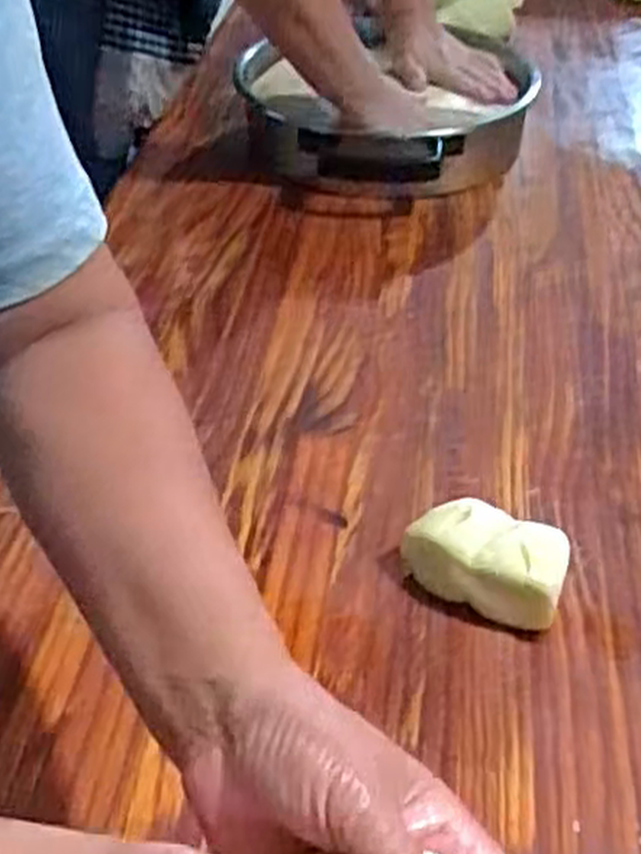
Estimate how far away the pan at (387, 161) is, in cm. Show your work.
Opposite edges: (238, 96), (542, 82)
True size: about 33.6 cm
Size in the image = sqrt((542 - 238)^2 + (96 - 82)^2) = 304 px
Focal length: about 990 px
Depth = focal length * true size / size in the image = 990 * 33.6 / 304 = 109.4 cm
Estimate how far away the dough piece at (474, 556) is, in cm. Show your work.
Opposite edges: (404, 531), (562, 590)
True size: about 10.7 cm
Size in the image = sqrt((562 - 404)^2 + (590 - 531)^2) = 169 px
Depth = focal length * true size / size in the image = 990 * 10.7 / 169 = 62.7 cm
